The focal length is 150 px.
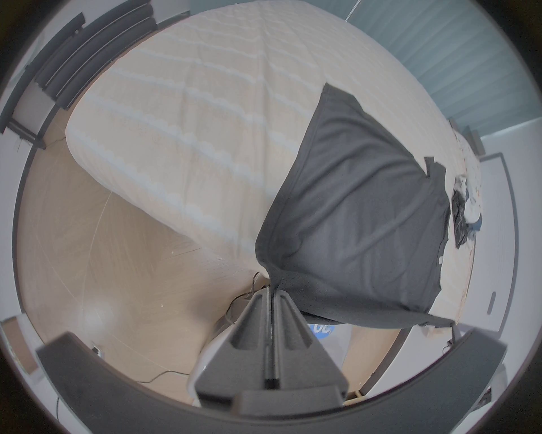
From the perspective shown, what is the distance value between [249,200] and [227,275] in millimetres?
498

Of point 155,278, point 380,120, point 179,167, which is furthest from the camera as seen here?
point 155,278

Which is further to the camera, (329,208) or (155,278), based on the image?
(155,278)

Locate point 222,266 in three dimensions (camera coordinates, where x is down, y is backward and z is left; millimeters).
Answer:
(204, -574, 197)

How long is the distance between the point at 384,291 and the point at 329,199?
0.206 meters

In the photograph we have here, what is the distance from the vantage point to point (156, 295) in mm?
492

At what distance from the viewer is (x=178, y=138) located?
0.162 meters

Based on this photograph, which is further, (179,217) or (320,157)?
(320,157)

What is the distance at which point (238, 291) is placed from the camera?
0.576 metres

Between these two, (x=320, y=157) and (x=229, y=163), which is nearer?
(x=229, y=163)

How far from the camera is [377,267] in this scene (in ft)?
0.719

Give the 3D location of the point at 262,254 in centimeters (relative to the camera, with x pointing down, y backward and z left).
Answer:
(4.4, -16.7, 0.9)

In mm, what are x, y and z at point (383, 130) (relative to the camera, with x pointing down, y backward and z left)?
(-191, -245, -250)

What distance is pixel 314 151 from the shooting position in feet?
0.667

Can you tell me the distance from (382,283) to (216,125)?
1.220 feet

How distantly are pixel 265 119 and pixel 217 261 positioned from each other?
1.779ft

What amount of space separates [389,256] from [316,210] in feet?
0.628

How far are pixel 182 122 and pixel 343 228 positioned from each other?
0.277 meters

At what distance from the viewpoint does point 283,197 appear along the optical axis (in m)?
0.188

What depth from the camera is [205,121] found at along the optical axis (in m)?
0.172

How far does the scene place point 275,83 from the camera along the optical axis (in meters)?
0.202

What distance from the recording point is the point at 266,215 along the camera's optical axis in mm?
182

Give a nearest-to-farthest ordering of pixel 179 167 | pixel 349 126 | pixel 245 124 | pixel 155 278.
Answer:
pixel 179 167, pixel 245 124, pixel 349 126, pixel 155 278
